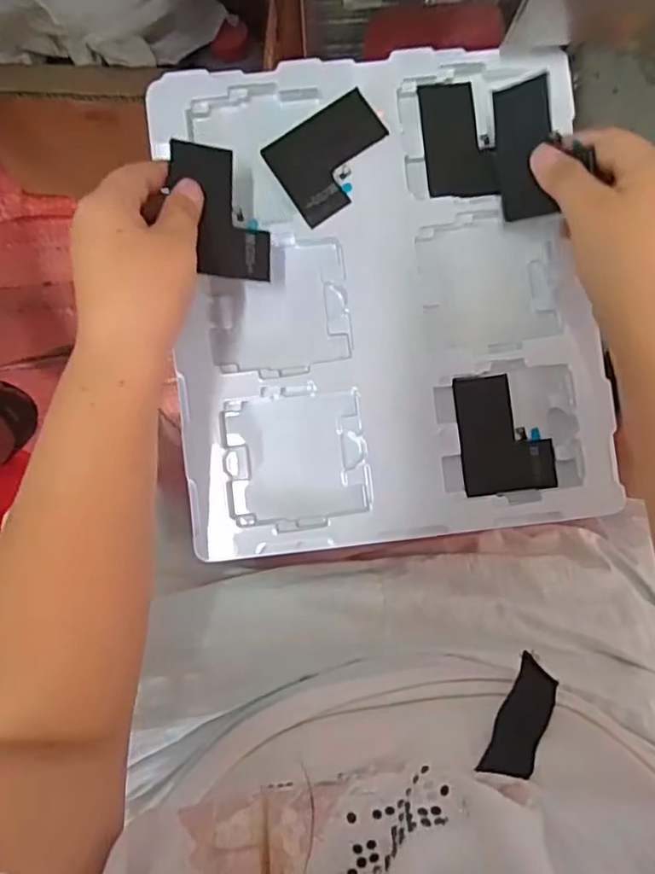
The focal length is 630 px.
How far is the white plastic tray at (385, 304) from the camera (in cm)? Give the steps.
Opposite edges: (346, 61), (401, 542)
Real size ≈ 31.6 cm
Apparent size = √((401 - 346)² + (542 - 61)²) = 484 px
Distance from the camera = focal length × real size / apparent size = 630 × 31.6 / 484 = 41.1 cm
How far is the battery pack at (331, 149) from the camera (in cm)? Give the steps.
Opposite edges: (285, 192), (384, 125)
Real size ≈ 7.8 cm
Apparent size = √((384 - 285)² + (192 - 125)²) = 120 px
Distance from the camera = focal length × real size / apparent size = 630 × 7.8 / 120 = 41.0 cm
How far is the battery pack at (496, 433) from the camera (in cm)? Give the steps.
Opposite edges: (498, 374), (512, 492)
Real size ≈ 7.9 cm
Apparent size = √((512 - 498)² + (492 - 374)²) = 119 px
Distance from the camera = focal length × real size / apparent size = 630 × 7.9 / 119 = 41.8 cm
